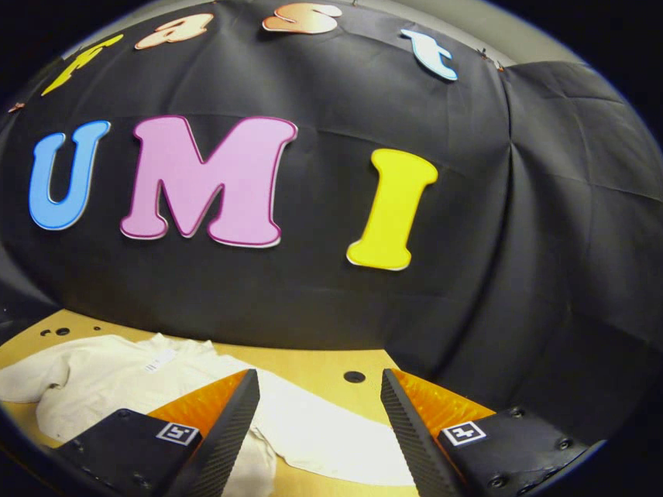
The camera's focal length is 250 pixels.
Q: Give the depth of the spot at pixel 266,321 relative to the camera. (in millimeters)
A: 566 millimeters
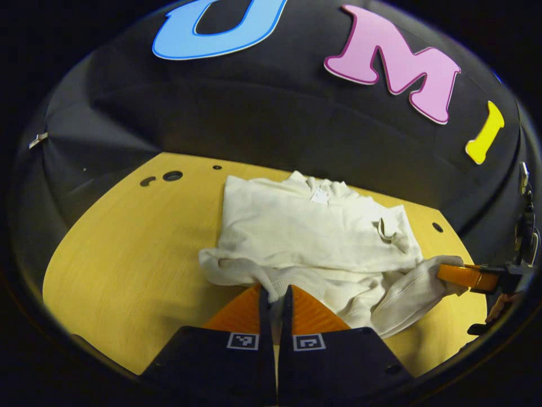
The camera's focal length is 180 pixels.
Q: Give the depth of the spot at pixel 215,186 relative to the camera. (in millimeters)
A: 384 millimeters
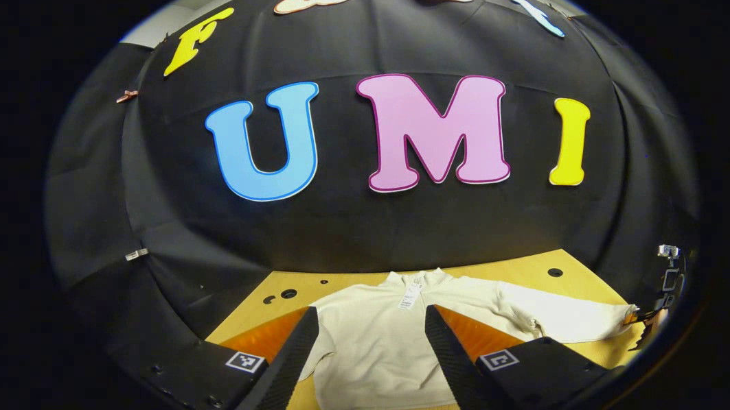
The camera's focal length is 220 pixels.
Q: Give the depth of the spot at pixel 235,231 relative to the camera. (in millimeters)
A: 604 millimeters
